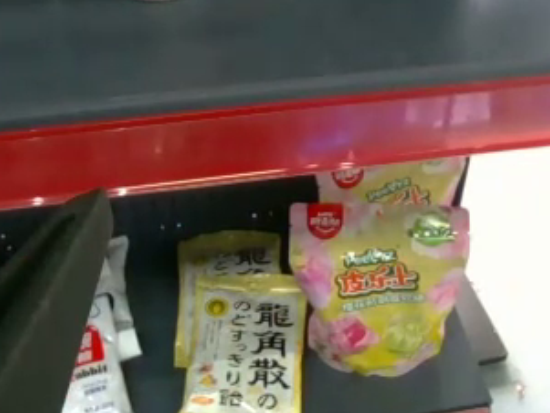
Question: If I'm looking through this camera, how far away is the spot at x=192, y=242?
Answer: 79.0 centimetres

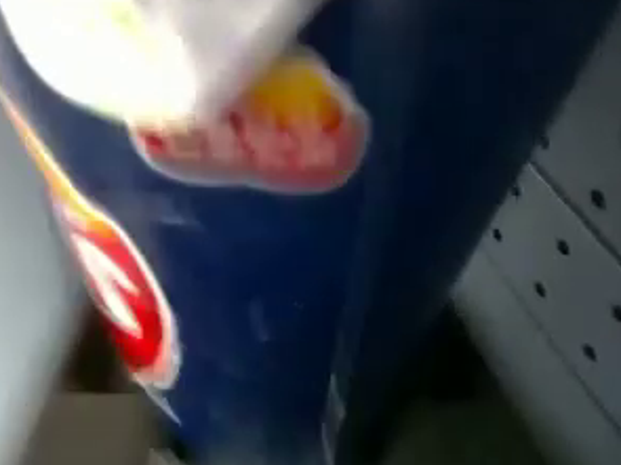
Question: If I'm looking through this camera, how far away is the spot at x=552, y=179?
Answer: 22.1 centimetres

